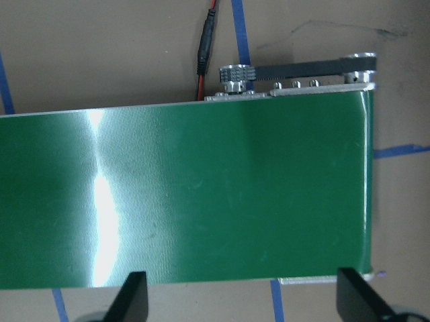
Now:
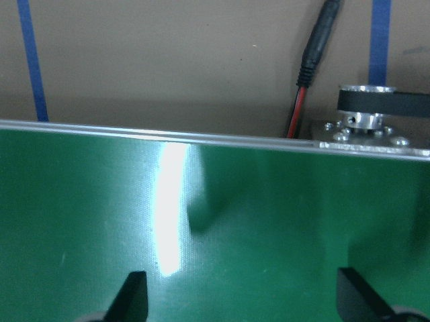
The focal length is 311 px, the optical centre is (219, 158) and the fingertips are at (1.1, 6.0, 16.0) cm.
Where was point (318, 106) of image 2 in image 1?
[212, 86]
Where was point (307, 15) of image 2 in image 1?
[196, 30]
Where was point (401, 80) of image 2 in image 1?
[259, 64]
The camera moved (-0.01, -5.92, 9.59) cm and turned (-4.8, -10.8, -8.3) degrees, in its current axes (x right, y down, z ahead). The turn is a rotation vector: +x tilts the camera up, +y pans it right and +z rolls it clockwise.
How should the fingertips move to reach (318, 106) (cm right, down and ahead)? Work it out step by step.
Match in image 1: (212, 86)
Lens distortion: small
Corrected for the turn = (212, 86) rotated by (4.8, 10.8, 8.3) degrees = (284, 61)
Shift in y = 61 − 106 = -45 px
Pixels from centre = 61 − 158 = -97 px
Depth = (focal length × move down − pixels from centre × move ahead) / shift = (311 × (-5.92) − (-97) × 9.59) / (-45) = (-1841.12 − (-930.23)) / (-45) = -910.89 / (-45) = 20.2 cm
Right of the camera = (x − centre x) × depth / focal length = (318 − 219) × 20.2 / 311 = 6.4 cm
Down from the camera = (y − centre y) × depth / focal length = (106 − 158) × 20.2 / 311 = -3.4 cm
From the fingertips = (right, down, depth) − fingertips = (6.4, -3.4, 20.2) − (1.1, 6.0, 16.0) = (5.3, -9.4, 4.2) cm
Between the fingers? no
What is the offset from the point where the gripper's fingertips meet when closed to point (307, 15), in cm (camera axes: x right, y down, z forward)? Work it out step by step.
Match in image 1: (196, 30)
Lens distortion: small
Corrected for the turn = (196, 30) rotated by (4.8, 10.8, 8.3) degrees = (277, -1)
Shift in x = 277 − 307 = -30 px
Pixels from centre = 277 − 219 = 58 px
Depth = (focal length × move right − pixels from centre × move ahead) / shift = (311 × (-0.01) − 58 × 9.59) / (-30) = (-3.11 − 556.22) / (-30) = -559.33 / (-30) = 18.6 cm
Right of the camera ≈ 5.3 cm
Down from the camera ≈ -8.7 cm
From the fingertips = (right, down, depth) − fingertips = (5.3, -8.7, 18.6) − (1.1, 6.0, 16.0) = (4.2, -14.7, 2.6) cm
Between the fingers? no
